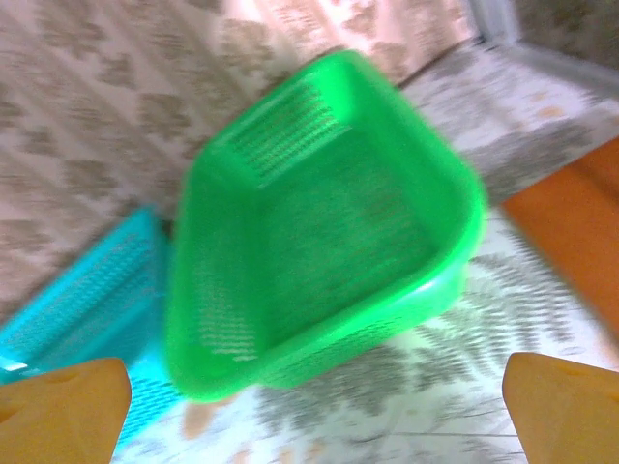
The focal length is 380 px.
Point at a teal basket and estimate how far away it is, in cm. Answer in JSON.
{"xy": [102, 311], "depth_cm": 54.2}
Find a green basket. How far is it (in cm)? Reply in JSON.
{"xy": [332, 217], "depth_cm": 43.0}
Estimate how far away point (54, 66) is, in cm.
43.4
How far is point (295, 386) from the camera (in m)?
0.327
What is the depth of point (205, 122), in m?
0.516
